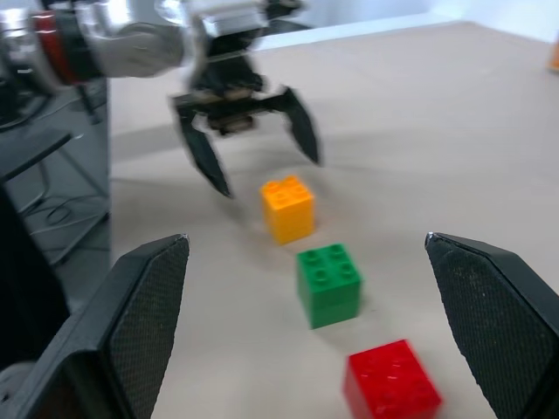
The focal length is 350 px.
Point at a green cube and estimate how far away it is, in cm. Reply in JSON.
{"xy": [328, 278], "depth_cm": 18.5}
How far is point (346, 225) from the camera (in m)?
0.271
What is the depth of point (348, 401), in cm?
16.5
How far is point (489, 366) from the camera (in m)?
0.073
